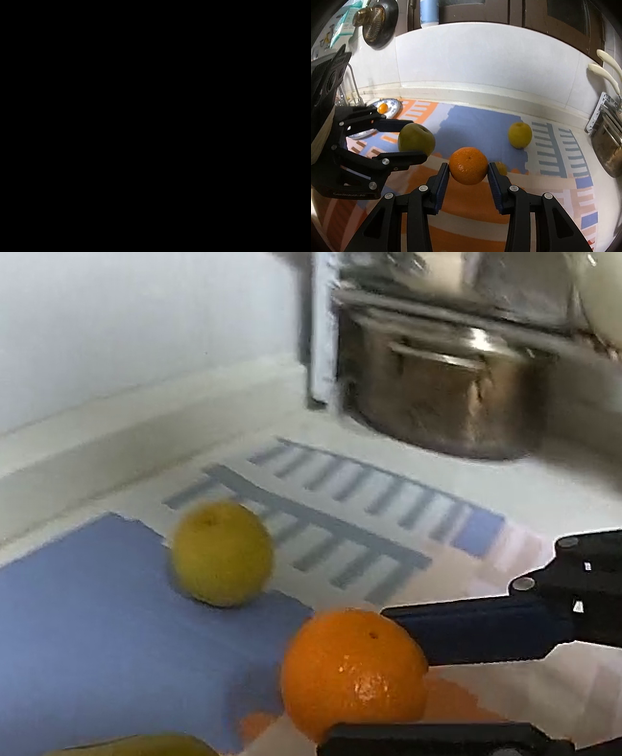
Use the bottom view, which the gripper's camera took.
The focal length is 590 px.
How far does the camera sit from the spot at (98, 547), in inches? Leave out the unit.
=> 12.6
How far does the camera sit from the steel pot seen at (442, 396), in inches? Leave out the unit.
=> 19.5
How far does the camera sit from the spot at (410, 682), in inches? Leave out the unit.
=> 6.0
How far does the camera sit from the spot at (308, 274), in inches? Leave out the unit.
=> 21.9
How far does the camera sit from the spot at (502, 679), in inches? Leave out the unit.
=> 10.4
